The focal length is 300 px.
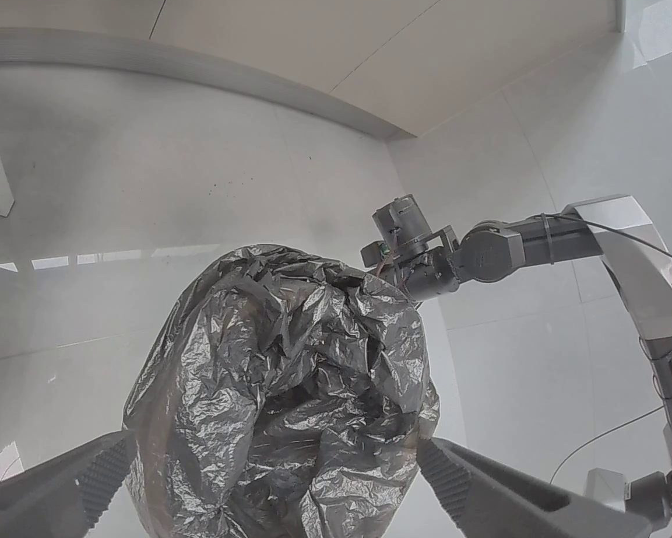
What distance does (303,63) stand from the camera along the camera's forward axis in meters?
0.522

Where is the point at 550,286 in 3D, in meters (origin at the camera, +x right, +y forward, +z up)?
(0.567, 0.732, -0.037)

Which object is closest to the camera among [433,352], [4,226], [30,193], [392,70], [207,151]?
[4,226]

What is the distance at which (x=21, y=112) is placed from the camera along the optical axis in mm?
259

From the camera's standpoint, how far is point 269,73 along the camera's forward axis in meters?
0.562

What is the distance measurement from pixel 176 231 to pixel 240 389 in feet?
1.123

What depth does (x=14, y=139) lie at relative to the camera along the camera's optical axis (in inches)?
9.76

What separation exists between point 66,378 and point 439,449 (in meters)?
0.379

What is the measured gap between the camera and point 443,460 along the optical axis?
80mm

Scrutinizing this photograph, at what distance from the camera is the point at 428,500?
64.1 centimetres

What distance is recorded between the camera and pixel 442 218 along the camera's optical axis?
935mm

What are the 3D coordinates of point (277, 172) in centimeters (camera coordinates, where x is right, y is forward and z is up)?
(-11.4, 59.5, 19.7)

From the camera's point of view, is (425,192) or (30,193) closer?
(30,193)

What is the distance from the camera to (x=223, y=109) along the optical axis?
541 millimetres

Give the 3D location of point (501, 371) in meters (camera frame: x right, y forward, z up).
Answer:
(0.485, 0.810, -0.280)

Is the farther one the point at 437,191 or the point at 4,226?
the point at 437,191

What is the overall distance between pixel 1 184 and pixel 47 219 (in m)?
0.082

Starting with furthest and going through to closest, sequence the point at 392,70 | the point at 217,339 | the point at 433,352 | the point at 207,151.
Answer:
the point at 433,352 → the point at 392,70 → the point at 207,151 → the point at 217,339

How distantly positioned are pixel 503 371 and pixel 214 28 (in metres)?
1.026

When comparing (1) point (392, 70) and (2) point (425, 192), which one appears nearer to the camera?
(1) point (392, 70)

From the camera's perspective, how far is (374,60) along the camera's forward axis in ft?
1.848

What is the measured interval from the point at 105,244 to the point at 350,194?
1.880ft

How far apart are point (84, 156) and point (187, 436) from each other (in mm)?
428
